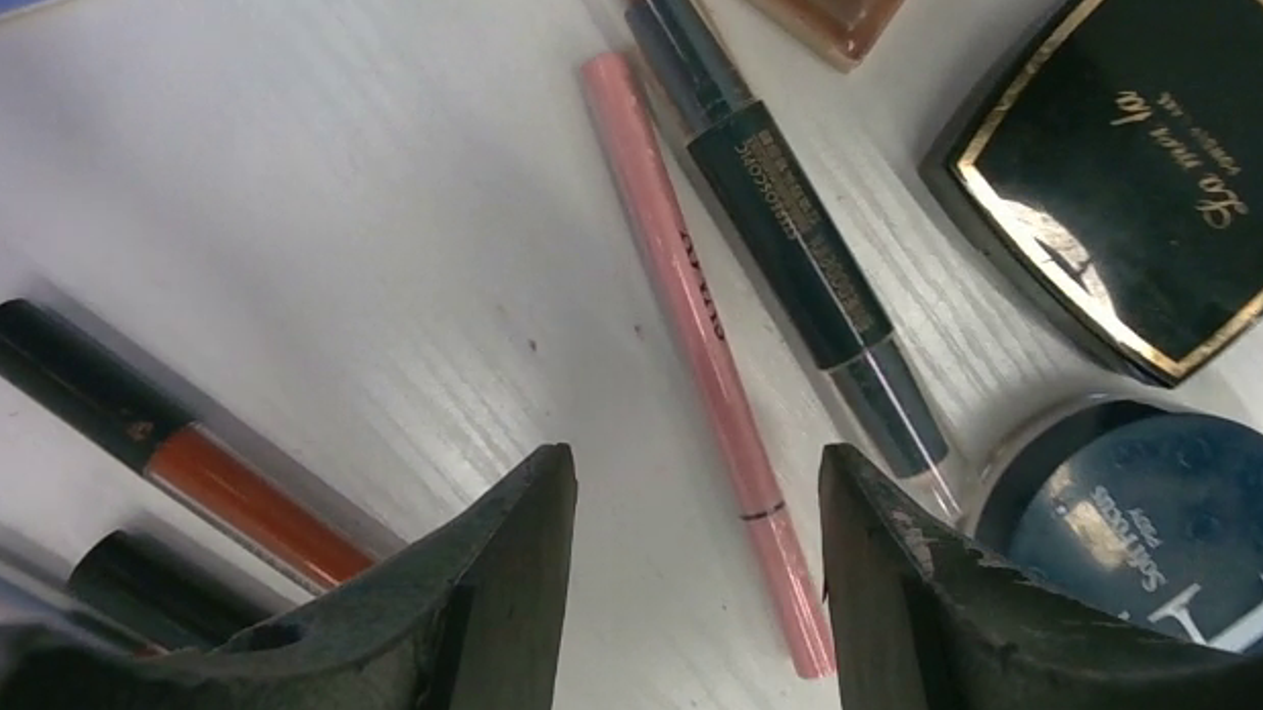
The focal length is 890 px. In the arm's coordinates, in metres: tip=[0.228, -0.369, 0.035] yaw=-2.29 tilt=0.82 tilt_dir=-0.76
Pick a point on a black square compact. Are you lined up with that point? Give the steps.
Black square compact: at (1153, 166)
Where the gripper would land, going straight down: (692, 438)
Gap right in the picture ≈ 0.082 m
Gap up in the picture ≈ 0.051 m
Picture right, in the arm's axes = (cos(yaw), sin(yaw)) = (cos(-2.29), sin(-2.29)) = (-0.659, -0.752)
Picture up, in the arm's axes = (-sin(yaw), cos(yaw)) = (0.752, -0.659)
Move = gap right × picture right + gap up × picture up = 0.082 × (-0.659, -0.752) + 0.051 × (0.752, -0.659) = (-0.016, -0.095) m
Target = tip + move = (0.228, -0.369) + (-0.016, -0.095) = (0.212, -0.464) m
Length of the move = √((-0.016)² + (-0.095)²) = 0.096 m
Lined up (within 0.02 m)? 0.096 ≥ 0.02, so no
